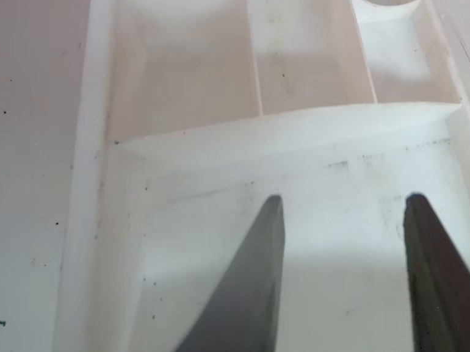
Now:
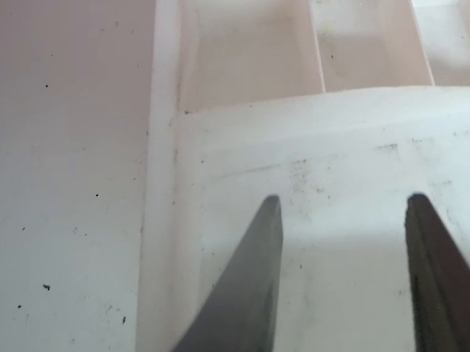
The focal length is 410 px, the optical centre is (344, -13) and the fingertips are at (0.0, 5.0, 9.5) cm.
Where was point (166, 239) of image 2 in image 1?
[87, 276]
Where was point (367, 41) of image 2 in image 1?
[318, 59]
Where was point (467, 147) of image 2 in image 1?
[419, 161]
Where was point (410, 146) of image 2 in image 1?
[361, 163]
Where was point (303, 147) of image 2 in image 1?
[251, 169]
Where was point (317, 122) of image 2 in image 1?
[262, 144]
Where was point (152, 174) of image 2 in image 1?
[73, 209]
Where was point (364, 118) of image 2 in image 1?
[313, 137]
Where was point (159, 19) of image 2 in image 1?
[90, 48]
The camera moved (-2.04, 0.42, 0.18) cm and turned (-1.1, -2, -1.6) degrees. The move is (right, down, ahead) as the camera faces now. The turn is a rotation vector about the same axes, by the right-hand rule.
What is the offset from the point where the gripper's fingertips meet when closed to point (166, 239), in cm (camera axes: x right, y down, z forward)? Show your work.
Same point in image 1: (87, 276)
Lens distortion: small
Corrected for the turn = (87, 276) rotated by (1.1, 2, 1.6) degrees = (102, 252)
Parallax in x = 102 - 166 = -64 px
Pixels from centre = 102 - 344 = -242 px
Depth = (focal length * move right - pixels from centre * move ahead) / parallax = (410 * (-2.04) - (-242) * 0.18) / (-64) = (-836.4 - (-43.56)) / (-64) = -792.84 / (-64) = 12.4 cm
Right of the camera: about -5.4 cm
Down from the camera: about 7.2 cm
Offset = (right, down, depth) - fingertips = (-5.4, 7.2, 12.4) - (0.0, 5.0, 9.5) = (-5.4, 2.2, 2.9) cm
Between the fingers? no
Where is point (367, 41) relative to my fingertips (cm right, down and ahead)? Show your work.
Same point in image 1: (318, 59)
Lens distortion: small
Corrected for the turn = (318, 59) rotated by (1.1, 2, 1.6) degrees = (331, 50)
Parallax in x = 331 - 367 = -36 px
Pixels from centre = 331 - 344 = -13 px
Depth = (focal length * move right - pixels from centre * move ahead) / parallax = (410 * (-2.04) - (-13) * 0.18) / (-36) = (-836.4 - (-2.34)) / (-36) = -834.06 / (-36) = 23.2 cm
Right of the camera: about 1.3 cm
Down from the camera: about 2.9 cm
Offset = (right, down, depth) - fingertips = (1.3, 2.9, 23.2) - (0.0, 5.0, 9.5) = (1.3, -2.1, 13.7) cm
Between the fingers? no
